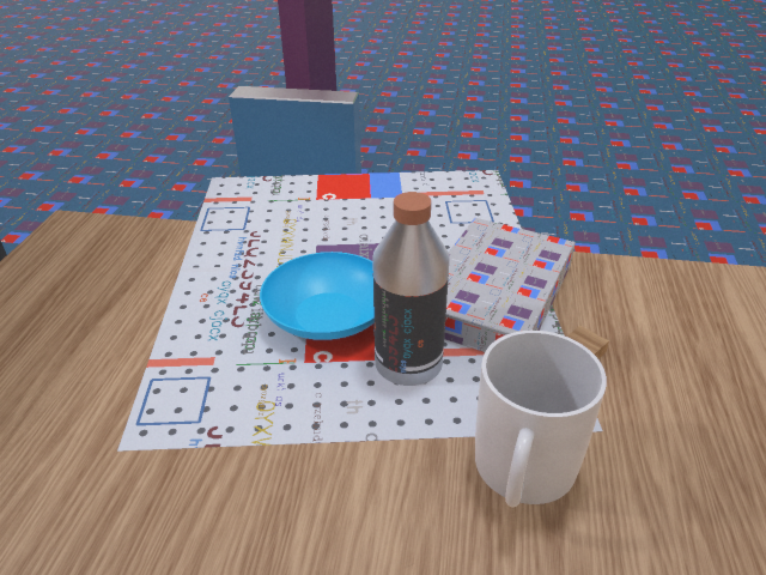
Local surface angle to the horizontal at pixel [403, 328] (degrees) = 90
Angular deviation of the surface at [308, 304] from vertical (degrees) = 88
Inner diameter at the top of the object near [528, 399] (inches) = 3.2
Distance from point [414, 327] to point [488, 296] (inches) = 4.8
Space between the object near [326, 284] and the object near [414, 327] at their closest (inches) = 0.3
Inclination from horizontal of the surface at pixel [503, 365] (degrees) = 90
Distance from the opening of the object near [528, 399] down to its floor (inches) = 3.7
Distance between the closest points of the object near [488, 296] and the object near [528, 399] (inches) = 2.7
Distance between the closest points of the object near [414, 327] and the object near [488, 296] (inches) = 0.4
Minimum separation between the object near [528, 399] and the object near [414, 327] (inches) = 2.8
